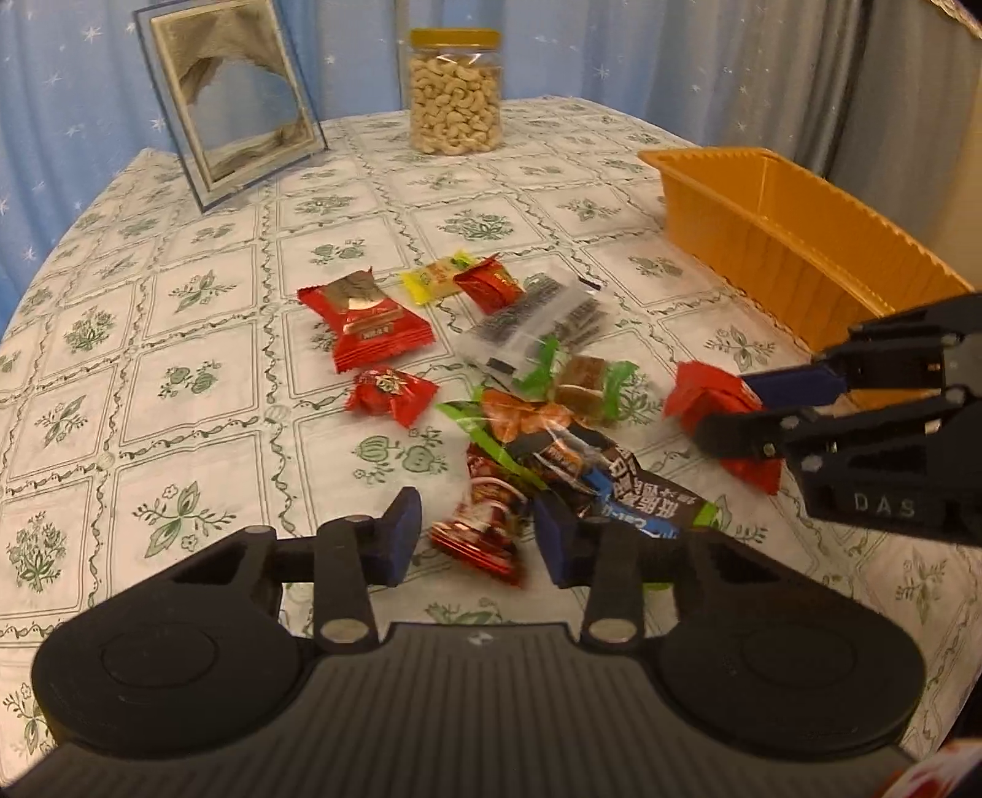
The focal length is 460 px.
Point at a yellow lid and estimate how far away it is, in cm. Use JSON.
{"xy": [421, 37], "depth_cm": 35.3}
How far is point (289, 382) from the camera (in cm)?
21.3
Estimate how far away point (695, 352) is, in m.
0.233
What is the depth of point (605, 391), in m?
0.181
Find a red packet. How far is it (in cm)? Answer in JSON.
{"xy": [383, 389], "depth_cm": 18.8}
